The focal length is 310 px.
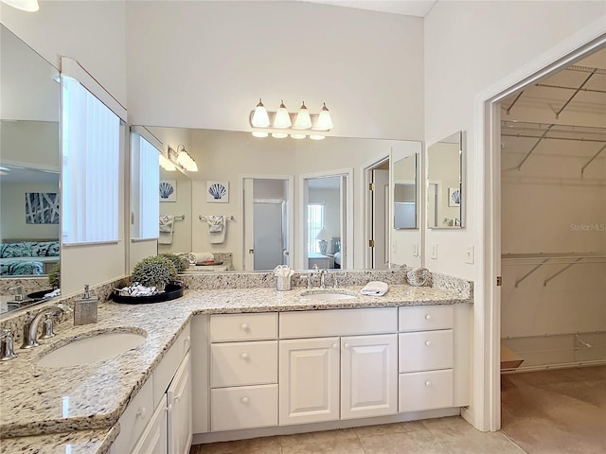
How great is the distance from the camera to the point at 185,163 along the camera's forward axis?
88.3 inches

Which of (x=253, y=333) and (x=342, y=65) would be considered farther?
(x=342, y=65)

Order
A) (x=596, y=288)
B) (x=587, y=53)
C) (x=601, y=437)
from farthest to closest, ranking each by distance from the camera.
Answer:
(x=596, y=288) > (x=601, y=437) > (x=587, y=53)

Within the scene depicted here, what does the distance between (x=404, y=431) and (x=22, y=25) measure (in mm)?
2739

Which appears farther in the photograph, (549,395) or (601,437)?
(549,395)

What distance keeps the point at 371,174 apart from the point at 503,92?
1.01 metres

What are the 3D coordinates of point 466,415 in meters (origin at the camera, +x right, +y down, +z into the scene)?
(1.05, 1.21, 2.01)

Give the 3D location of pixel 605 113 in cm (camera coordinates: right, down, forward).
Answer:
(260, -98, 269)

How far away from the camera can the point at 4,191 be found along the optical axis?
108 centimetres

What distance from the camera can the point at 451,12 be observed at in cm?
212

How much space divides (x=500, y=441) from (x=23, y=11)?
10.2 feet

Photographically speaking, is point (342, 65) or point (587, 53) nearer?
point (587, 53)

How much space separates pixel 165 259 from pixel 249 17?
71.1 inches

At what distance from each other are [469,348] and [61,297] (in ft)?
7.46

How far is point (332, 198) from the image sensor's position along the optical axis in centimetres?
244

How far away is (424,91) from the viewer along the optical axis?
246 cm

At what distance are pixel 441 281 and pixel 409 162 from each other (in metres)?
0.95

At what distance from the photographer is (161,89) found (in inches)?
84.8

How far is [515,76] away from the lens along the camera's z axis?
161 centimetres

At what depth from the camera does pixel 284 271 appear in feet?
7.07

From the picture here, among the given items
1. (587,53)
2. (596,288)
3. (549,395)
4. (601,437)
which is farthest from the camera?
(596,288)

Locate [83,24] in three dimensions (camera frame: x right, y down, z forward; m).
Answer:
(-1.14, -1.06, 1.63)

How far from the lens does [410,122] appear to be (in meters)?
2.46
